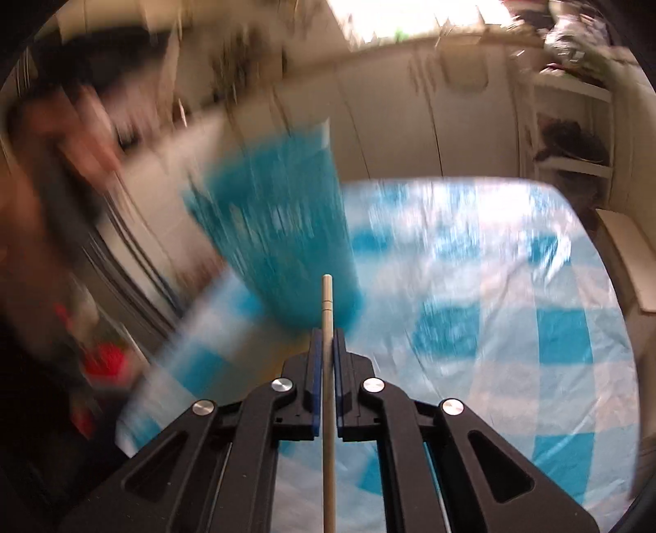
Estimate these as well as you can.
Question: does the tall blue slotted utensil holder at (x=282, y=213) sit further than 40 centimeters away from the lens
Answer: no

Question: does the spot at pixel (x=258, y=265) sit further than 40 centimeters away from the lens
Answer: no

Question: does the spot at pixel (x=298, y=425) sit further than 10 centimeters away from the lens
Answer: no

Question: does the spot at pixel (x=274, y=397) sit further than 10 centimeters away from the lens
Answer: no

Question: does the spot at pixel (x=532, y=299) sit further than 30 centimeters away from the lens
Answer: no

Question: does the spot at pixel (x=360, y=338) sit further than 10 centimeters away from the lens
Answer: yes

